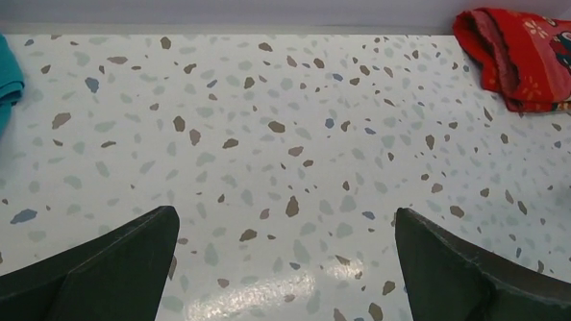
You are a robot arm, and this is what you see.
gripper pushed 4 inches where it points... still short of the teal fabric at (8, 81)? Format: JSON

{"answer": true}

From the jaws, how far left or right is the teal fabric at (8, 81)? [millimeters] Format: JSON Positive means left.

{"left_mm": 280}

